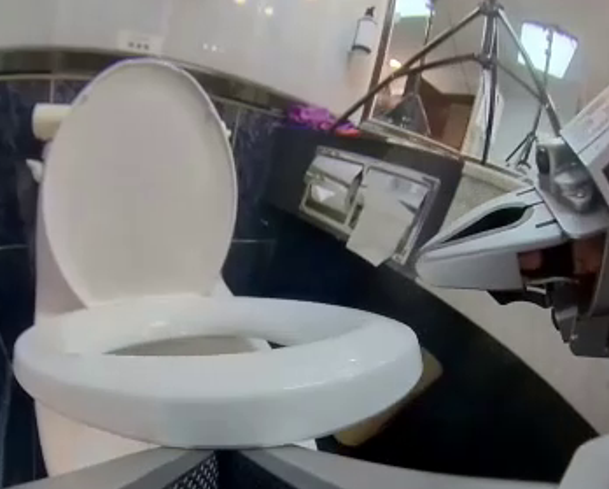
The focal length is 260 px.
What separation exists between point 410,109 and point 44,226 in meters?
1.154

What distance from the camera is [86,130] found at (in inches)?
12.78

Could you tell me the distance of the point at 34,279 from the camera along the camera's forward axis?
459 mm

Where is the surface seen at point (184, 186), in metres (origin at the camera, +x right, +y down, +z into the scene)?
(-0.212, -0.114, 0.458)

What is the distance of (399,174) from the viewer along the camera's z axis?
52.5 cm

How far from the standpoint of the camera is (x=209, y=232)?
502mm

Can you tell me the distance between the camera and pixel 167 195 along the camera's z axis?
17.22 inches

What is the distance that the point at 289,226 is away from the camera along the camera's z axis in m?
0.965

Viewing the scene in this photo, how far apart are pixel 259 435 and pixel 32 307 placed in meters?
0.826

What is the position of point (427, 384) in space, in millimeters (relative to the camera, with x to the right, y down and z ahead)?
(392, 393, 736)

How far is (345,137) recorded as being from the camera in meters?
0.614

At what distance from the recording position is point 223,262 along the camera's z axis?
52.9 cm

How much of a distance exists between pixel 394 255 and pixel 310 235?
1.613ft

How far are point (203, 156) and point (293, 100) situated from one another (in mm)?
438

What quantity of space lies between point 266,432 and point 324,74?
3.139 ft

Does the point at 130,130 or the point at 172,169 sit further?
the point at 172,169

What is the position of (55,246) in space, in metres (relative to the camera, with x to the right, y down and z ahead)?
(-0.386, -0.017, 0.304)

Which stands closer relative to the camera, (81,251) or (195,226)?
(81,251)

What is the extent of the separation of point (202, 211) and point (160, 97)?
221 mm

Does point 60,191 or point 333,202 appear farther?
point 333,202

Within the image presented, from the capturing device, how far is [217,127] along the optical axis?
47.7cm
